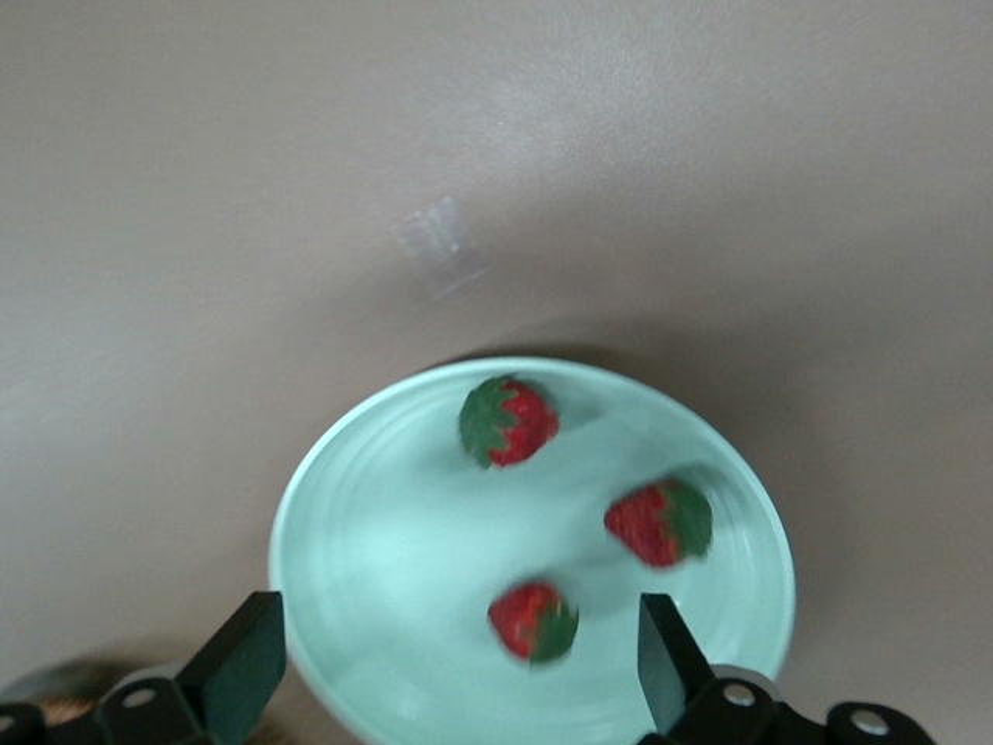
required lateral move for the plate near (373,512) - left
fingertips to the plate along approach axis - 7.8 cm
